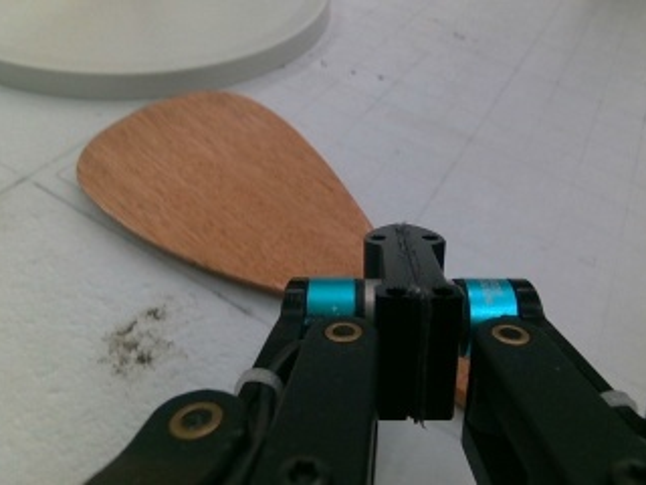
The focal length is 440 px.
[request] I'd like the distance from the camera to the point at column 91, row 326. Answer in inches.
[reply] approx. 5.1 inches
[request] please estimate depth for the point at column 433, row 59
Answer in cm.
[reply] approx. 23.6 centimetres
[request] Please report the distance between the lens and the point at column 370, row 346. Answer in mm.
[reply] approx. 62 millimetres
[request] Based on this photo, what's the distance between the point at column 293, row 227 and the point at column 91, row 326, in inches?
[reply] approx. 2.6 inches
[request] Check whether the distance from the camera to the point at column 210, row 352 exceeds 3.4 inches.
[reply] yes
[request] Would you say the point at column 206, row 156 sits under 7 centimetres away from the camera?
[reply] no
